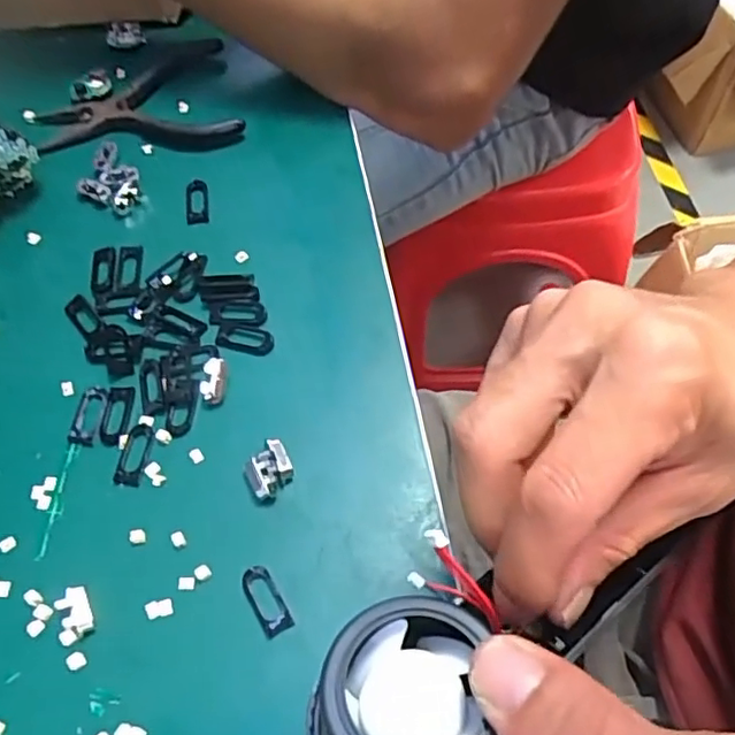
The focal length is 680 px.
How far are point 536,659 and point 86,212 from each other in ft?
1.08

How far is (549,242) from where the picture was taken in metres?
0.76

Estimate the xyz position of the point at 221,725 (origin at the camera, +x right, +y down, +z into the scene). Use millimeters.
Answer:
(-55, 135, 249)

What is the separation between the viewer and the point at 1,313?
344mm

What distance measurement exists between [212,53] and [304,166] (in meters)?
0.11

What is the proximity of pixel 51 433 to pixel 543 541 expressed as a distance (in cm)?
23.4

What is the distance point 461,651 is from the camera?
0.18 metres

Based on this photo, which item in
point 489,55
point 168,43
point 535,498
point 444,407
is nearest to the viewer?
point 535,498

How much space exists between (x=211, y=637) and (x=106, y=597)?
0.151ft

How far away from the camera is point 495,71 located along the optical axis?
38.2 centimetres

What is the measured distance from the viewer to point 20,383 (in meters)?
0.33

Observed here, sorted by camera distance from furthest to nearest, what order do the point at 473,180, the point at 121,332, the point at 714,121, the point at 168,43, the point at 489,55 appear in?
the point at 714,121 > the point at 473,180 > the point at 168,43 > the point at 489,55 > the point at 121,332

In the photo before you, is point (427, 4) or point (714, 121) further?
point (714, 121)

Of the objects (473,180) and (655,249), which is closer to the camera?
(473,180)

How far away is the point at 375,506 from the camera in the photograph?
288 mm

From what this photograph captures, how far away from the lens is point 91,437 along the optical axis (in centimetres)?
30.7

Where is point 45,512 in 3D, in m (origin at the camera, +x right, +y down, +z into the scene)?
(-0.139, 0.063, 0.292)

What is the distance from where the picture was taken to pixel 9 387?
1.063 feet

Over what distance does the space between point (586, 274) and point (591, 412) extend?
675 mm

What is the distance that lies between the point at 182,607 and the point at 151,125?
268 millimetres

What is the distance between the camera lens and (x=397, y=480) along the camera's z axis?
293 millimetres

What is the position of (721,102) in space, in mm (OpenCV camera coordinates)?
(629, -468, 1220)

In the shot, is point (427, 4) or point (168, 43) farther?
point (168, 43)
